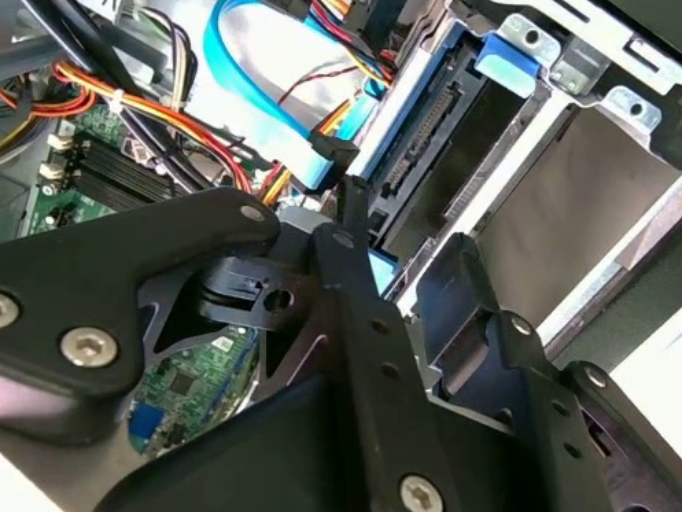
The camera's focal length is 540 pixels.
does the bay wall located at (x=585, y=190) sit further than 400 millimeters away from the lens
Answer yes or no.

no

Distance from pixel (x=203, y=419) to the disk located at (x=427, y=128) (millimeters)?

337

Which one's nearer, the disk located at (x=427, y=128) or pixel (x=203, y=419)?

disk located at (x=427, y=128)

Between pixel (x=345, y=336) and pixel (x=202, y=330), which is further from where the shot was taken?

pixel (x=202, y=330)

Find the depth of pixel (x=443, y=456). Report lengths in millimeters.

71

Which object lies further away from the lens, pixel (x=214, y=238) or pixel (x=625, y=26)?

pixel (x=625, y=26)

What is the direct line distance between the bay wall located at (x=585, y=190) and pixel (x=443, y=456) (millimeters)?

198

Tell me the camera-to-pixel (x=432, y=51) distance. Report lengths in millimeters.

158

